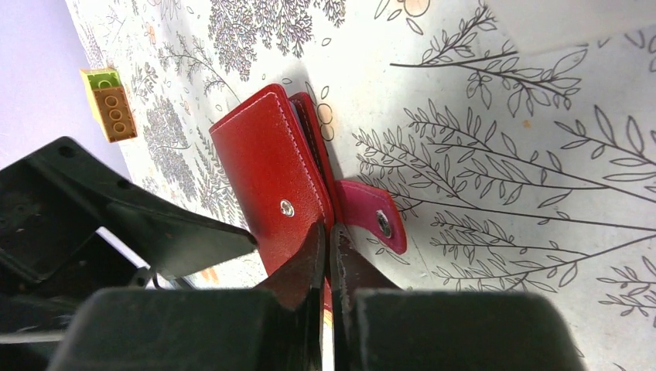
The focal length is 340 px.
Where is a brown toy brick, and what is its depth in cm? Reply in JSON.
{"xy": [119, 129], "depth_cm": 40.9}
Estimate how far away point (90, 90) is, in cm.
38.1
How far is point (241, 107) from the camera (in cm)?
15.2
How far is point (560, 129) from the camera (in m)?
0.081
